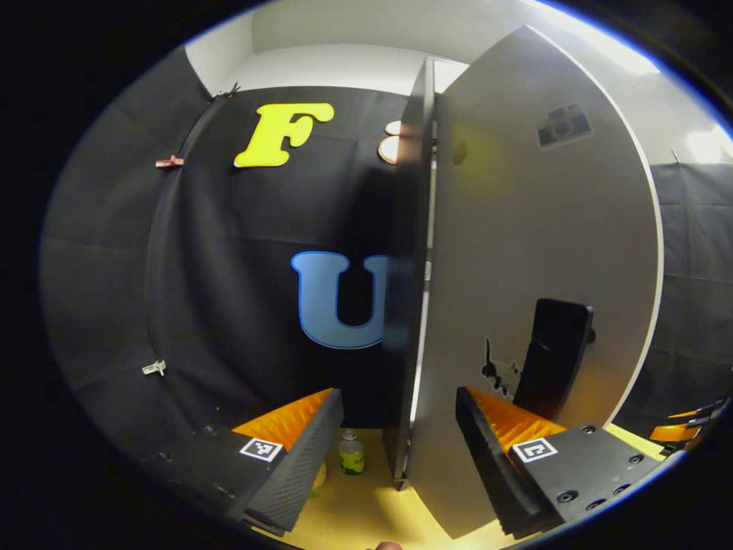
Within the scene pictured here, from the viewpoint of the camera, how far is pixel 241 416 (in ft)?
1.989

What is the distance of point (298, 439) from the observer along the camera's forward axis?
0.083 meters

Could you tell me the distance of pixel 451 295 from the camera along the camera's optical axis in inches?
10.59

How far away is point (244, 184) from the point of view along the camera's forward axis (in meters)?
0.607

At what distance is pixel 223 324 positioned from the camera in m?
0.601

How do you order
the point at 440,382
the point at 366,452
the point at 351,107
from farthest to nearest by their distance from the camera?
the point at 351,107 > the point at 366,452 > the point at 440,382

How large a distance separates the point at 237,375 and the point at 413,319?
611mm

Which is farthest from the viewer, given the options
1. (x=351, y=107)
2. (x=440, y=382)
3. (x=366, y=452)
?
(x=351, y=107)

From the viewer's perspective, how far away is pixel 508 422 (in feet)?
0.273

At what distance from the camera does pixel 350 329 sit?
2.101 feet

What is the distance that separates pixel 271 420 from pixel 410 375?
26.4cm

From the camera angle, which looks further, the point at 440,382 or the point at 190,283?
the point at 190,283

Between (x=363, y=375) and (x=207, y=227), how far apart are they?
0.662 metres

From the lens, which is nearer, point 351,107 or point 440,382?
point 440,382

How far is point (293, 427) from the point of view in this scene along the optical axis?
0.309 ft

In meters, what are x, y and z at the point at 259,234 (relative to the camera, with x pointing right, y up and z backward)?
(-0.296, 0.125, -0.615)

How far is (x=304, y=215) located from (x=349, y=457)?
702 mm

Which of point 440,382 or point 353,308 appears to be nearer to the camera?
point 440,382

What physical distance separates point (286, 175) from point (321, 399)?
671 millimetres

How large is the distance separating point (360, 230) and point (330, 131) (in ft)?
1.271

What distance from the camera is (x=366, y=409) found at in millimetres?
656

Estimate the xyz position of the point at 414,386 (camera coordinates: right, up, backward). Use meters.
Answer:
(0.069, -0.193, -0.331)

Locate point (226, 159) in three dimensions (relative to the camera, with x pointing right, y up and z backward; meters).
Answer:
(-0.457, 0.405, -0.593)
